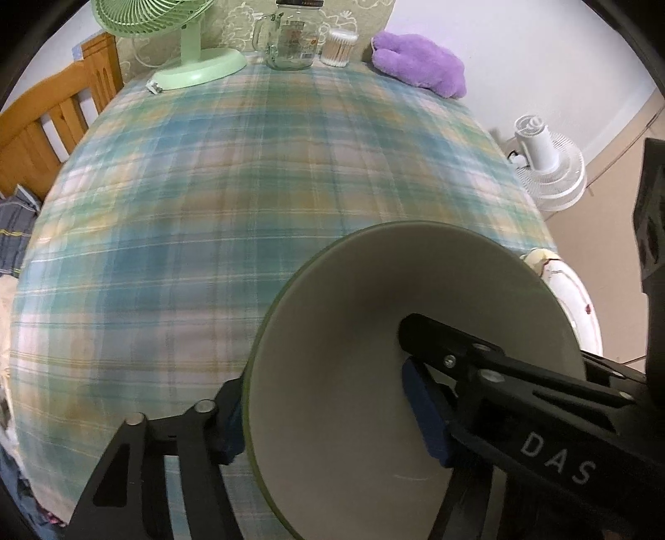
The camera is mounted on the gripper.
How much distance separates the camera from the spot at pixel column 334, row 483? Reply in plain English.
Looks like 77 millimeters.

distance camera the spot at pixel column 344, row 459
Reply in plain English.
Estimated at 88 millimeters.

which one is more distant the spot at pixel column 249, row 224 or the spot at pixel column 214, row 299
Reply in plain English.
The spot at pixel column 249, row 224, it's more distant.

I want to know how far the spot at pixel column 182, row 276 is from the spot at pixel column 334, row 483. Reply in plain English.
About 153 millimeters.

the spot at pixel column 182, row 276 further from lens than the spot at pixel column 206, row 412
yes

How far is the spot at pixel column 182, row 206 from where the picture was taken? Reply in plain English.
Somewhere near 170 millimeters.

